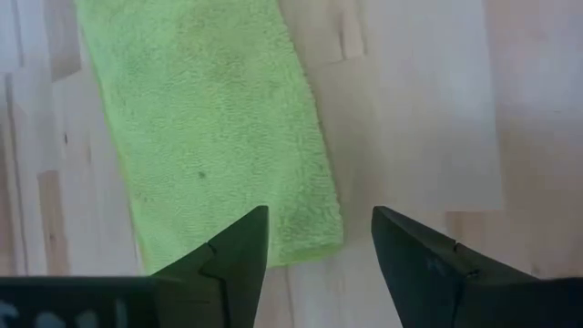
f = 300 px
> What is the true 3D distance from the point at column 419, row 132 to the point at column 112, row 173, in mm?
210 mm
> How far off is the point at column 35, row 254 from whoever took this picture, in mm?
279 mm
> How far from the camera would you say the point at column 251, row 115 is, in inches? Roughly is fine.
6 in
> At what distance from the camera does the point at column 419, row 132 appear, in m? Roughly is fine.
0.12 m
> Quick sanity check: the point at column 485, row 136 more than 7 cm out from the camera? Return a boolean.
True
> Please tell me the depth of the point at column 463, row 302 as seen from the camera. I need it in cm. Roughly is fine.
6 cm
